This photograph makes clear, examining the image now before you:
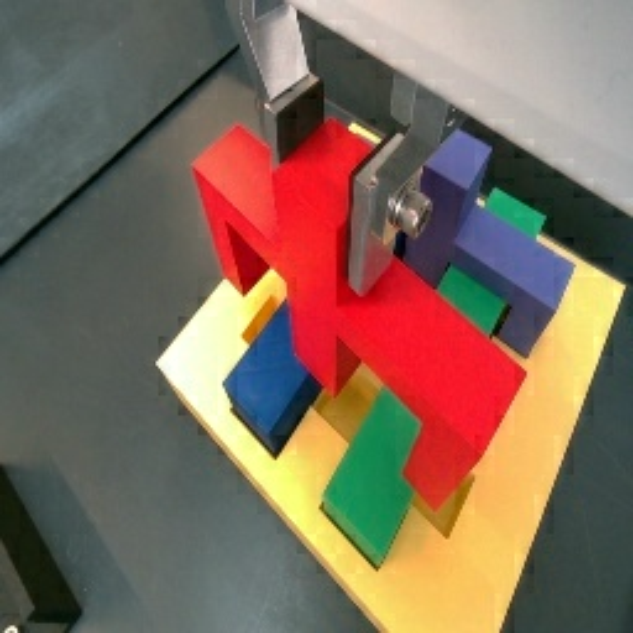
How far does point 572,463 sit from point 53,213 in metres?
0.501

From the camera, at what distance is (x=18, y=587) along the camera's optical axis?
0.218 m

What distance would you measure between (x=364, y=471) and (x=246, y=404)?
0.233 feet

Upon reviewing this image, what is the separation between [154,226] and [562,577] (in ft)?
1.301

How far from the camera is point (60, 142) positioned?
0.399 m

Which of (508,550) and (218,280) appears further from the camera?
(218,280)

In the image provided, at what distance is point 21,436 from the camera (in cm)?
30.5

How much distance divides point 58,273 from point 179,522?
228mm

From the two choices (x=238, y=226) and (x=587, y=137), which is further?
(x=238, y=226)

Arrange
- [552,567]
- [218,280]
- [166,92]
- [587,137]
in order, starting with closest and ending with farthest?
[587,137] → [552,567] → [218,280] → [166,92]

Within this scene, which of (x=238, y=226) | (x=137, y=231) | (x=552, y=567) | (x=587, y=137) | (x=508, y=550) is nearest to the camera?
(x=587, y=137)

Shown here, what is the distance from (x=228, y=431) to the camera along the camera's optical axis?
0.786 ft

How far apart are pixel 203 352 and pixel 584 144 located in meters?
0.236

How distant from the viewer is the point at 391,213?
0.376 ft

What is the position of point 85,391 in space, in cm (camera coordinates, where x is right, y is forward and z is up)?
(-18.6, 31.7, -4.7)

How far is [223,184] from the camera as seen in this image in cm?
18.2

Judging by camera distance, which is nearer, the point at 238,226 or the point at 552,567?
the point at 238,226

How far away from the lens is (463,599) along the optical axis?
19.6 centimetres

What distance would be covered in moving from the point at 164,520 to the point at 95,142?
0.315m

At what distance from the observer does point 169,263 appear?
0.365 m

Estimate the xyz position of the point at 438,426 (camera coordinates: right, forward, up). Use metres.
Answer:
(0.046, 0.138, -0.030)

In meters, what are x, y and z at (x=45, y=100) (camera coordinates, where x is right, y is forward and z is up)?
(-0.272, 0.394, 0.167)

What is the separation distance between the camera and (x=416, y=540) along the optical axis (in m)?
0.209
